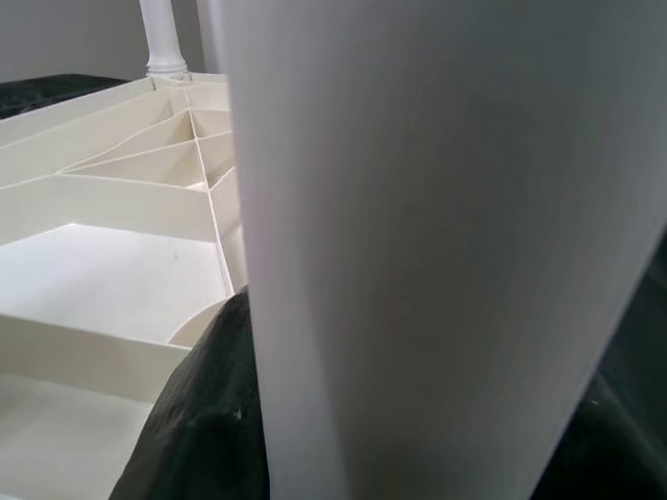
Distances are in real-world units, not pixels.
- I want to know how far pixel (593, 127) is from pixel (294, 107).
- 3.4 cm.
- What's the length of the vector from pixel (159, 30) to pixel (303, 453)?
- 53.8 cm.
- Depth to pixel (579, 68), please.
- 4.5 cm.
- So how far away from us is pixel (294, 107) in this picture?
- 5.1 cm.
